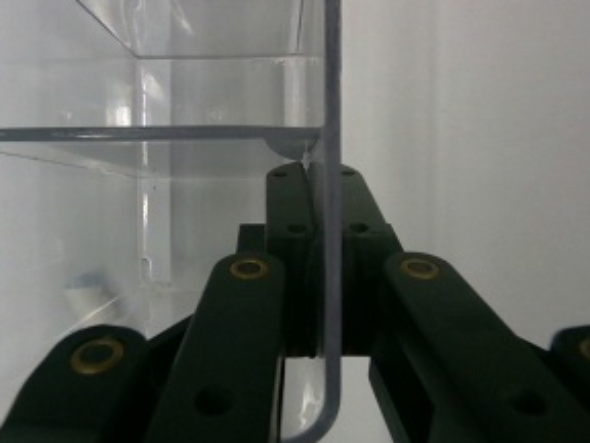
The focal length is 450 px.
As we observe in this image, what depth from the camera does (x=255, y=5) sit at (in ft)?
0.567

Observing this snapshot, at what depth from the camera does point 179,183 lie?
0.182m

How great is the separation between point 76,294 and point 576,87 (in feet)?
0.710

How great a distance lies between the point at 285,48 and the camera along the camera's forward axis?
176mm

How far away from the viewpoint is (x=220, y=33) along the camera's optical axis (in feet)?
0.580

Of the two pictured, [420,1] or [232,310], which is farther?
[420,1]

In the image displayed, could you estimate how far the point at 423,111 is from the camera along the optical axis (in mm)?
176

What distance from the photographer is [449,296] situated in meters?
0.072

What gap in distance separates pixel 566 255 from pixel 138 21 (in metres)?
0.196

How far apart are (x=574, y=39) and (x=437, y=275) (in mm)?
152

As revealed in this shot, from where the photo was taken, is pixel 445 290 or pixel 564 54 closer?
pixel 445 290

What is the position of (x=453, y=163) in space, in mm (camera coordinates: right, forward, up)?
(62, 177, 23)

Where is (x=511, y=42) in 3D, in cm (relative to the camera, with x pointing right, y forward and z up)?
(8.4, 17.5, 7.0)

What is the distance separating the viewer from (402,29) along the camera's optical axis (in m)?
0.175

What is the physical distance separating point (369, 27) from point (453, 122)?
0.050 m

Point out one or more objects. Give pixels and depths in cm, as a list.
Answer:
- box (99, 179): 17.8 cm

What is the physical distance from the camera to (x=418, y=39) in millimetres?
175
